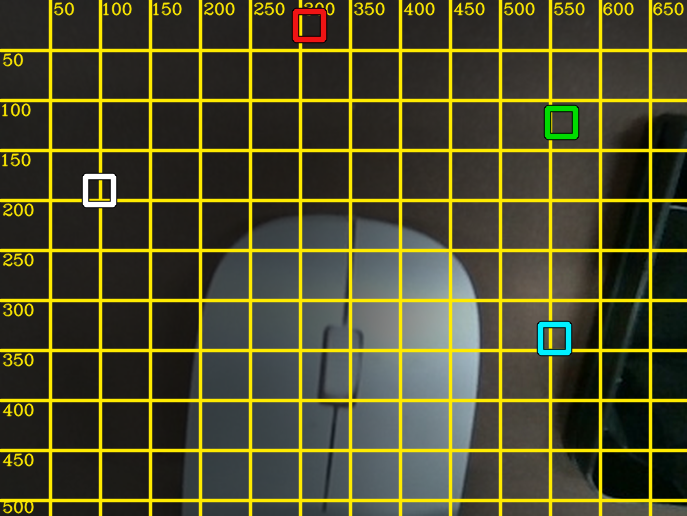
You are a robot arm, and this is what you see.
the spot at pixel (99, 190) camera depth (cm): 14
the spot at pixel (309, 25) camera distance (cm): 14
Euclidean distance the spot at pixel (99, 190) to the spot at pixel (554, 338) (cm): 10
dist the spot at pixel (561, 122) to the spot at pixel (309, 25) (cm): 5
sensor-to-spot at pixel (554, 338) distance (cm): 15
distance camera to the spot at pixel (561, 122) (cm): 14
